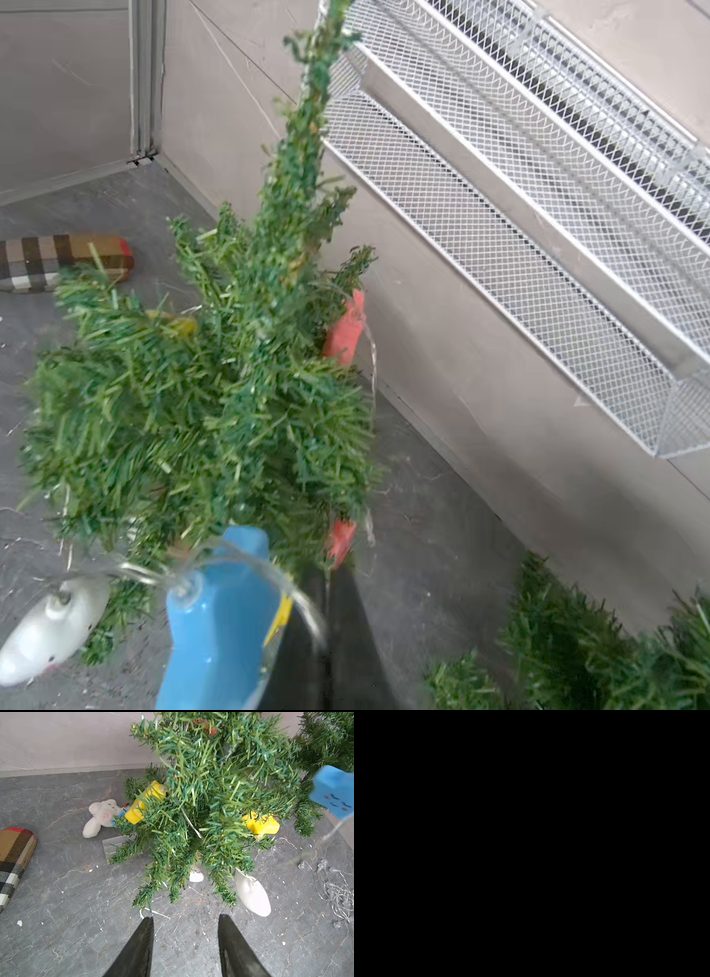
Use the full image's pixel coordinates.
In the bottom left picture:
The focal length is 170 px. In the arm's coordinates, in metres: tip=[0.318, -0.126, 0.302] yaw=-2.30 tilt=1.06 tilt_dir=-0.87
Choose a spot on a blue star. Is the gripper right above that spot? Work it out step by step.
Blue star: pixel (346, 796)
Spot straight below the gripper: (151, 942)
Gap right in the picture ≈ 0.137 m
Gap up in the picture ≈ 0.094 m
Picture right, in the arm's axes = (cos(yaw), sin(yaw)) = (cos(-2.30), sin(-2.30)) = (-0.666, -0.746)
Picture up, in the arm's axes = (-sin(yaw), cos(yaw)) = (0.746, -0.666)
Move = gap right × picture right + gap up × picture up = 0.137 × (-0.666, -0.746) + 0.094 × (0.746, -0.666) = (-0.021, -0.165) m
Target = tip + move = (0.318, -0.126) + (-0.021, -0.165) = (0.297, -0.291) m
Distance to move = √((-0.021)² + (-0.165)²) = 0.166 m
Lined up (within 0.02 m)? 0.166 ≥ 0.02, so no
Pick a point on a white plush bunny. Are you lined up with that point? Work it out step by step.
White plush bunny: pixel (102, 815)
Spot straight below the gripper: (151, 942)
Gap right in the picture ≈ -0.139 m
Gap up in the picture ≈ 0.230 m
Picture right, in the arm's axes = (cos(yaw), sin(yaw)) = (cos(-2.30), sin(-2.30)) = (-0.666, -0.746)
Picture up, in the arm's axes = (-sin(yaw), cos(yaw)) = (0.746, -0.666)
Move = gap right × picture right + gap up × picture up = -0.139 × (-0.666, -0.746) + 0.230 × (0.746, -0.666) = (0.264, -0.049) m
Target = tip + move = (0.318, -0.126) + (0.264, -0.049) = (0.582, -0.175) m
Distance to move = √(0.264² + (-0.049)²) = 0.269 m
Lined up (within 0.02 m)? 0.269 ≥ 0.02, so no
